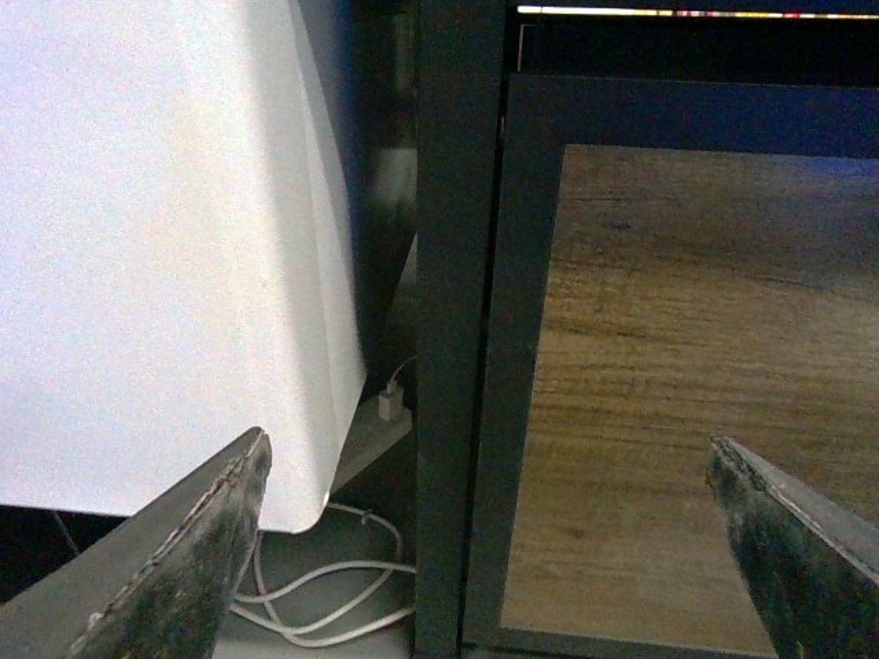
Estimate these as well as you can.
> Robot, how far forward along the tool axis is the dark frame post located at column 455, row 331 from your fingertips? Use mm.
192
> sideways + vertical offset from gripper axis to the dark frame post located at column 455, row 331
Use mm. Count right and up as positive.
[1, -84]
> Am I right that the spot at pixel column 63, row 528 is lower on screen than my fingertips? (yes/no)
Yes
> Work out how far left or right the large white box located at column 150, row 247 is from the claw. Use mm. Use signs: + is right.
-138
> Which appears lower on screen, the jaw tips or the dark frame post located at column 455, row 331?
The jaw tips
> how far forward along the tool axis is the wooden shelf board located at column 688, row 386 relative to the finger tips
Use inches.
7.8
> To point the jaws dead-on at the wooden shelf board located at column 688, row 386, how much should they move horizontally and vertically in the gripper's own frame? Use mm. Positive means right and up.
[147, -127]
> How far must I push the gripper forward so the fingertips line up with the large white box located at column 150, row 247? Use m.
0.153
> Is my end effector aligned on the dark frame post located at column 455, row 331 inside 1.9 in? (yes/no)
No
